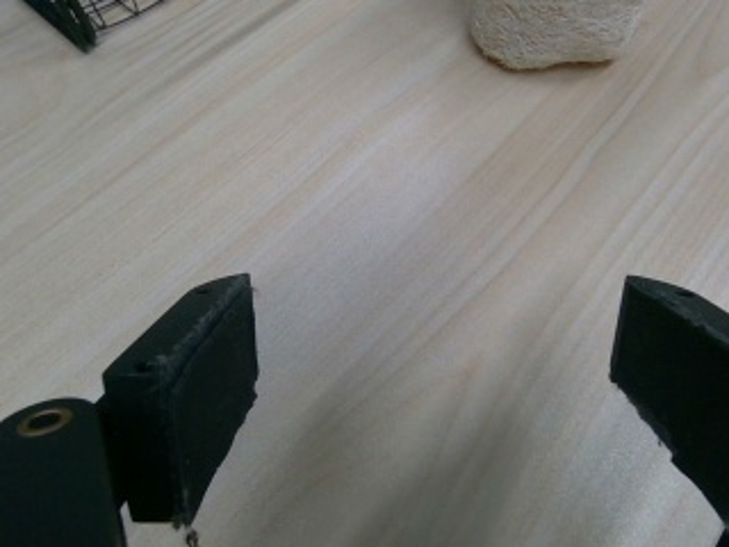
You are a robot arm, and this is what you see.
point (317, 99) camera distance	17.5 cm
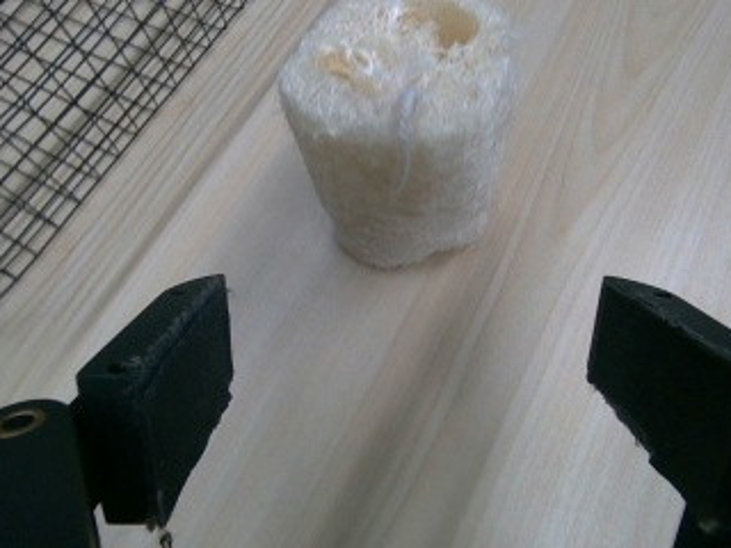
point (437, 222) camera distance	15.1 cm
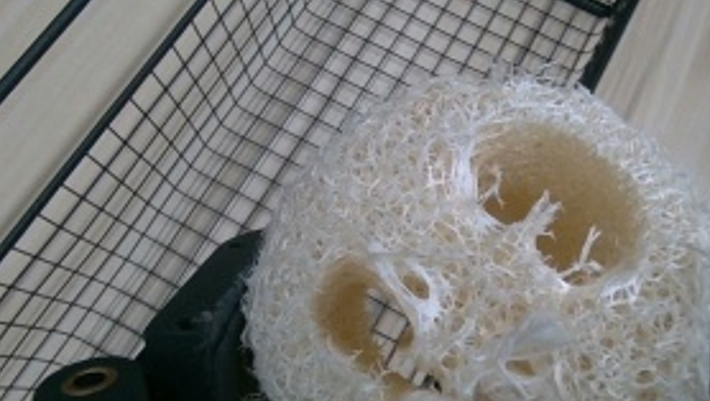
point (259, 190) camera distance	27.6 cm
